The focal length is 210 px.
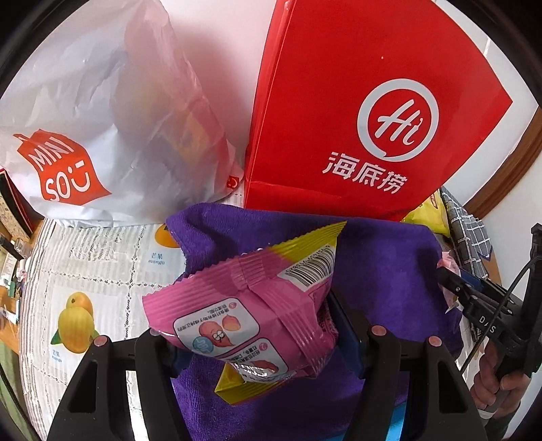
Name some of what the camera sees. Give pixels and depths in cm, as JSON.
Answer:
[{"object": "crinkled magenta-and-yellow foil snack packet", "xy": [244, 305], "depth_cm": 7.3}]

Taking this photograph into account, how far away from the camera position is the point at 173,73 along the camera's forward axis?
4.07 inches

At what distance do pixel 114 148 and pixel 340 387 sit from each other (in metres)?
0.262

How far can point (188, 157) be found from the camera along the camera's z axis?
15.2 cm

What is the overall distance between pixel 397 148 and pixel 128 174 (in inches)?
8.71

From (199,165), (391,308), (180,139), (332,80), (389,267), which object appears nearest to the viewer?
(332,80)

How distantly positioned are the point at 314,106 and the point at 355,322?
0.140 metres

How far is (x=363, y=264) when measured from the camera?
0.229 metres

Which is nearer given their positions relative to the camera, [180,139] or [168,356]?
[168,356]

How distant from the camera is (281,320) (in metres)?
0.071

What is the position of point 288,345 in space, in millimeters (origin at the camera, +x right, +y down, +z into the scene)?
(8, 41, 70)

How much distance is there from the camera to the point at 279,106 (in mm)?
128

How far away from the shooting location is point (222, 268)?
83mm

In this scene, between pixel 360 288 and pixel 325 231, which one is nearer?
pixel 325 231

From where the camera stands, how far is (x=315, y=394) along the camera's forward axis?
0.144 m

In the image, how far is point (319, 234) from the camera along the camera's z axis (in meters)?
0.106

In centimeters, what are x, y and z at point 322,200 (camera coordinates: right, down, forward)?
(5.9, -3.8, 21.6)

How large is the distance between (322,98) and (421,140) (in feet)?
0.346
